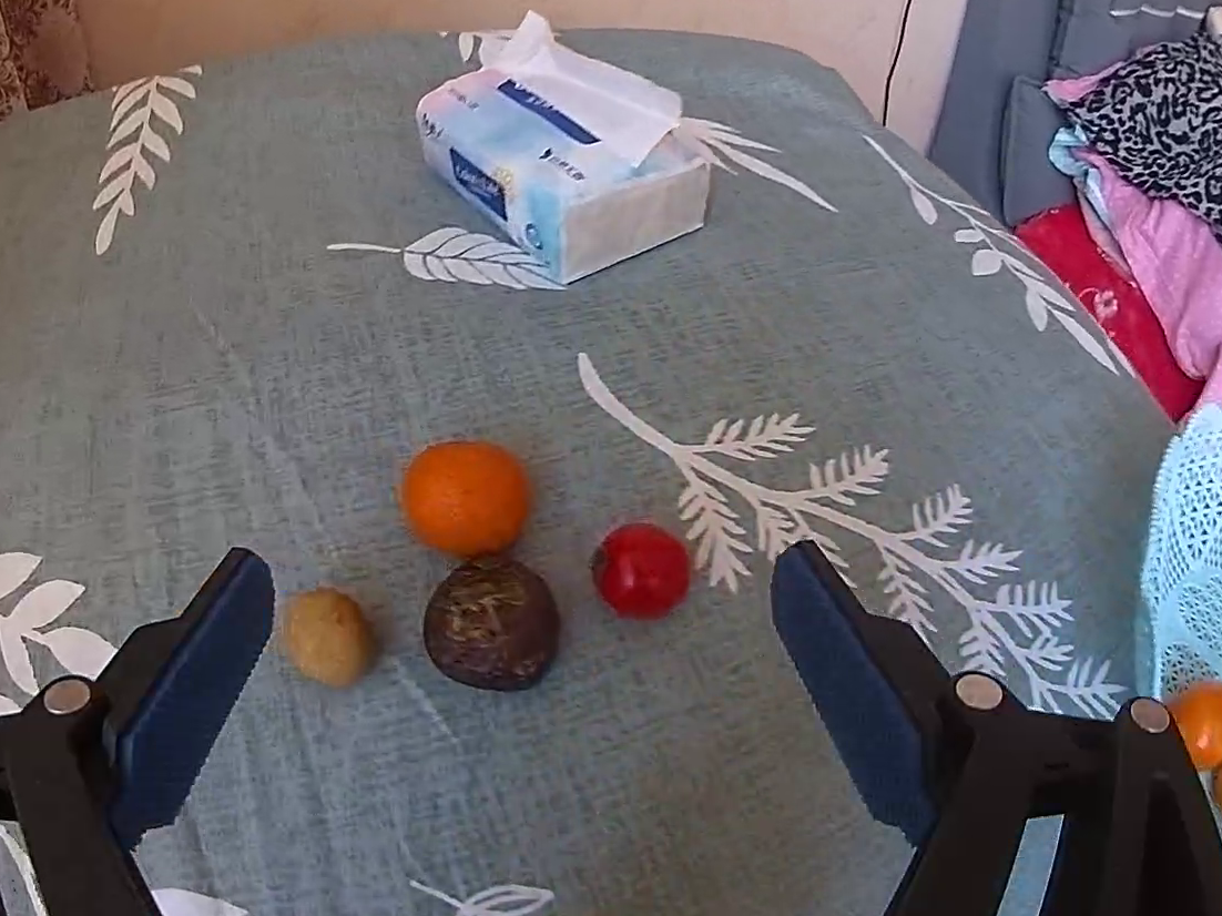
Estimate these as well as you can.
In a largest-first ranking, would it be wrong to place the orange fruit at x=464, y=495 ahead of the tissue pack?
Yes.
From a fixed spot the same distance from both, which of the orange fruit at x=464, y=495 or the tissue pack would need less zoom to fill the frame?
The tissue pack.
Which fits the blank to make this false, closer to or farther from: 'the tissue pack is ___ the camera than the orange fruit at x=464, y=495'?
Closer to.
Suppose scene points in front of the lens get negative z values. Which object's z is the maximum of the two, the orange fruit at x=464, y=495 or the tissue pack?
The orange fruit.
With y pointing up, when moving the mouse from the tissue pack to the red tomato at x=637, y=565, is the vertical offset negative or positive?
Negative.
